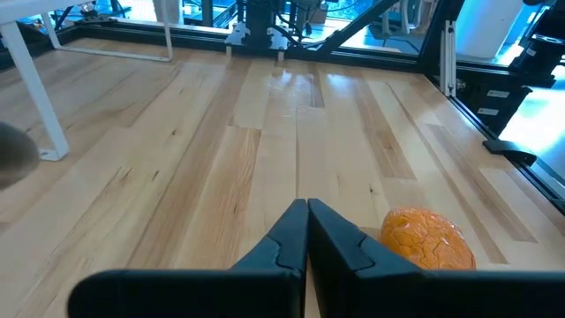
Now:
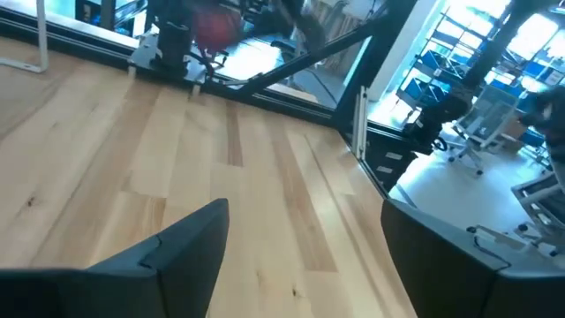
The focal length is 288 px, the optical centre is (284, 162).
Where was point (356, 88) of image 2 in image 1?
[439, 26]
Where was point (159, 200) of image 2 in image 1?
[256, 131]
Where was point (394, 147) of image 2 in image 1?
[498, 83]
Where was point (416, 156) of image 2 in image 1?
[529, 91]
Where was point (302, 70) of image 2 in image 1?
[377, 17]
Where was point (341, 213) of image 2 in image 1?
[423, 139]
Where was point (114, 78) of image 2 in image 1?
[216, 57]
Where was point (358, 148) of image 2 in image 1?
[447, 86]
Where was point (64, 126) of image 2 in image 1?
[187, 91]
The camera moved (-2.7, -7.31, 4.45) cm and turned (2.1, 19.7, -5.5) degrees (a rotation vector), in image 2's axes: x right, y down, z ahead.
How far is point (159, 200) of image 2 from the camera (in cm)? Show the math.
Match in image 1: (256, 131)
Lens distortion: small
Corrected for the turn = (256, 131) rotated by (-2.1, -19.7, 5.5) degrees = (152, 131)
Shift in y = 131 - 200 = -69 px
Pixels from centre = 131 - 162 = -31 px
Depth = (focal length × move down - pixels from centre × move ahead) / shift = (288 × (-7.31) - (-31) × 4.45) / (-69) = (-2105.28 - (-137.95)) / (-69) = -1967.33 / (-69) = 28.5 cm
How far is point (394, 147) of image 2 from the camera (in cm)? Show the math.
Match in image 1: (498, 83)
Lens distortion: small
Corrected for the turn = (498, 83) rotated by (-2.1, -19.7, 5.5) degrees = (375, 119)
Shift in y = 119 - 147 = -28 px
Pixels from centre = 119 - 162 = -43 px
Depth = (focal length × move down - pixels from centre × move ahead) / shift = (288 × (-7.31) - (-43) × 4.45) / (-28) = (-2105.28 - (-191.35)) / (-28) = -1913.93 / (-28) = 68.4 cm
